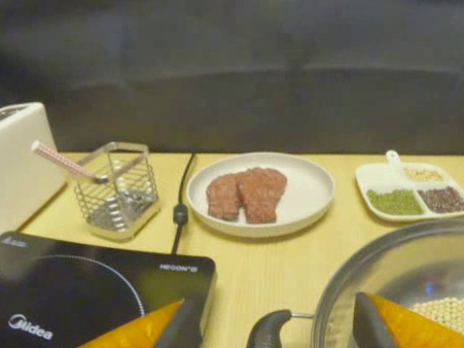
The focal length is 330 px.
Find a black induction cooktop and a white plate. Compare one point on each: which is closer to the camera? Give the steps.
Black induction cooktop: pixel (46, 291), depth ≈ 23.4 cm
White plate: pixel (307, 199), depth ≈ 47.9 cm
Compare the depths: 23.4 < 47.9
Closer to the camera: black induction cooktop
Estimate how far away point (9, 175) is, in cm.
38.5
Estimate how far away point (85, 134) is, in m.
0.643
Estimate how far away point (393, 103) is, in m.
0.569
